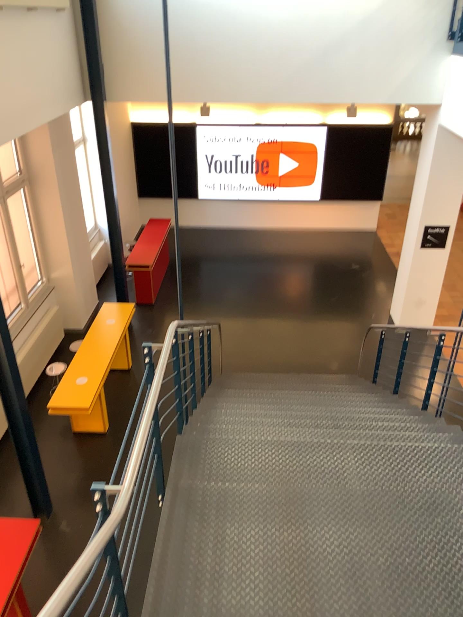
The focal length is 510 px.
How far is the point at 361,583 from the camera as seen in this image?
254 centimetres

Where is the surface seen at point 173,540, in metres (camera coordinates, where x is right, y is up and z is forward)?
(-0.31, -1.28, 2.75)

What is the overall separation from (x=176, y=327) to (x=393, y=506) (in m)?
1.61

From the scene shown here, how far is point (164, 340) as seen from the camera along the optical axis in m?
2.64

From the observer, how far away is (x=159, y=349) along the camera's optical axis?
102 inches

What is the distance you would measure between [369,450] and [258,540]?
100cm

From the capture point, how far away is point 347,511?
291 centimetres

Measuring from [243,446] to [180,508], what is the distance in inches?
27.1

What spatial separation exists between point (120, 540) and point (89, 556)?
2.95 ft

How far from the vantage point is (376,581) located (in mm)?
2551

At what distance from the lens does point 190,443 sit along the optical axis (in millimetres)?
3455

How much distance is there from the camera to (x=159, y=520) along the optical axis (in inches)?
111

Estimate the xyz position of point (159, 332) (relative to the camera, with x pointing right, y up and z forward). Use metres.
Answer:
(-0.38, -0.16, 2.70)

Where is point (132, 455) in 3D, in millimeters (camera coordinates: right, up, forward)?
(-394, -619, 2059)

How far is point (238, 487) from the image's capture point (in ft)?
10.0

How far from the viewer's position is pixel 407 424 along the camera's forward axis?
4031 mm
